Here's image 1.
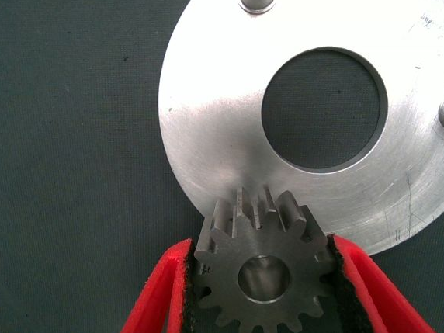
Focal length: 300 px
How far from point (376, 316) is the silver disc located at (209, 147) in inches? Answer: 3.5 inches
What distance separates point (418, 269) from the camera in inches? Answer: 5.5 inches
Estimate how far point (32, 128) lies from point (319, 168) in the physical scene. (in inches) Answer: 5.3 inches
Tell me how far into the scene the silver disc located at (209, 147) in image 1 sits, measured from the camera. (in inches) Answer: 5.2 inches
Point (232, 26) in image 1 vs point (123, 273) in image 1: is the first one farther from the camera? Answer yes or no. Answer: no
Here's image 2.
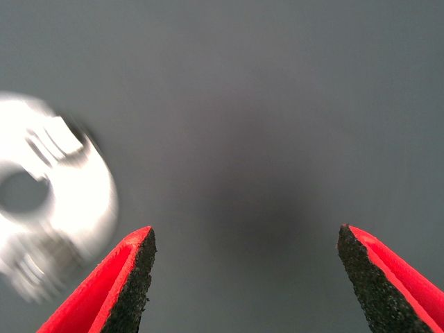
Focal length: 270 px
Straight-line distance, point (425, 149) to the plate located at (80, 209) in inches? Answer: 12.2 inches
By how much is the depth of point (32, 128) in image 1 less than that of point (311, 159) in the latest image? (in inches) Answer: 3.6 inches
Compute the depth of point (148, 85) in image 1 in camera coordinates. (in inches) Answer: 5.2 inches
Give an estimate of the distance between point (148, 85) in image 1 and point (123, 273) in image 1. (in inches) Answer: 3.8 inches
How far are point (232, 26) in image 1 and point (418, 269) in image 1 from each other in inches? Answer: 5.5 inches
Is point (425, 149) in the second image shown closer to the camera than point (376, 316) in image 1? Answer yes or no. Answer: no
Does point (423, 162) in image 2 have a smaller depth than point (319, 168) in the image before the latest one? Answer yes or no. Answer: no
